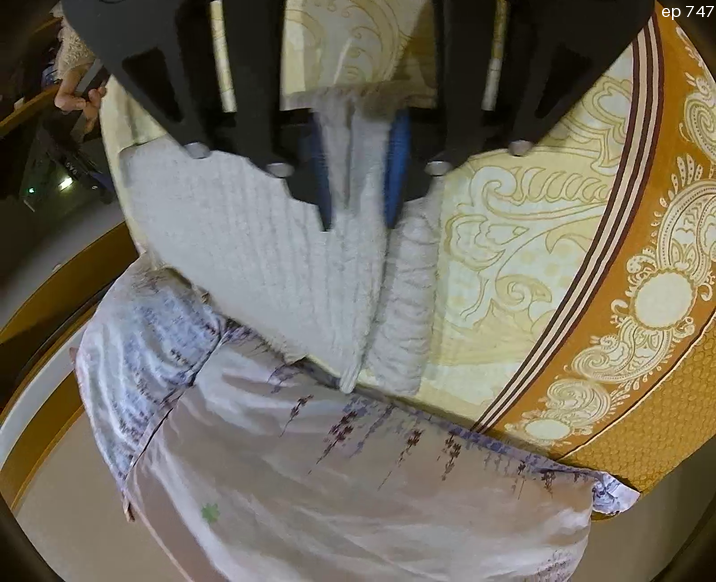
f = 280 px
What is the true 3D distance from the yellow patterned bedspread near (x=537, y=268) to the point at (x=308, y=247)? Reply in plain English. My estimate is 13.0 centimeters.
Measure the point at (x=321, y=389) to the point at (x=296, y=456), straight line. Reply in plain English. Around 7.9 centimeters, point to point.
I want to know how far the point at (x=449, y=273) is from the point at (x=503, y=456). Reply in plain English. Approximately 19.4 centimeters.
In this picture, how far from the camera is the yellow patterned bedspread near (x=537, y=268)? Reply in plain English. I'd say 11.6 centimeters.
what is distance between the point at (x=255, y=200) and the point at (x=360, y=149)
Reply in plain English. ~8.8 centimeters
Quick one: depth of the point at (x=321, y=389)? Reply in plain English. The camera is 27.5 centimeters from the point at (x=321, y=389).
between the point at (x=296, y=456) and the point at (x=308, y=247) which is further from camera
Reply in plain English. The point at (x=296, y=456) is further away.
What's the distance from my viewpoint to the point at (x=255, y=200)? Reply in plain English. 16.3 centimeters from the camera.
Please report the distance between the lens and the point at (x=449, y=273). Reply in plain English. About 14.7 centimeters from the camera.
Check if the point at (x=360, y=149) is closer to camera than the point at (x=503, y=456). Yes
